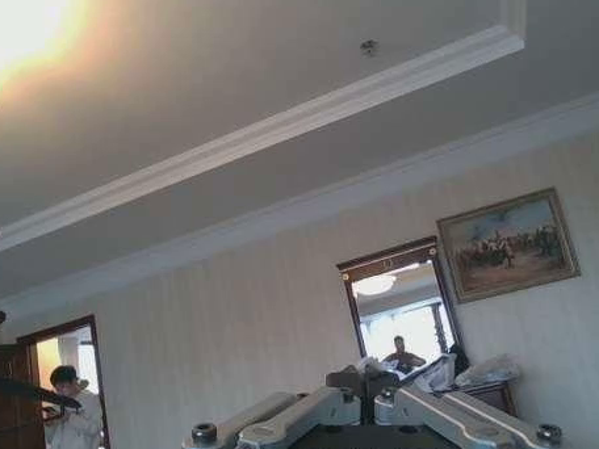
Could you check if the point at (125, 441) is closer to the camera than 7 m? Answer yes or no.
yes
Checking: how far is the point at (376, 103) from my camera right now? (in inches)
113.8 in
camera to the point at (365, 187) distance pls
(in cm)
389.0 cm
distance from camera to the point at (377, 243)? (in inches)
148.4 in
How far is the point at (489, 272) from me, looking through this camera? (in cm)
340.8 cm
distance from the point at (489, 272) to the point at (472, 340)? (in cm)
47.9 cm
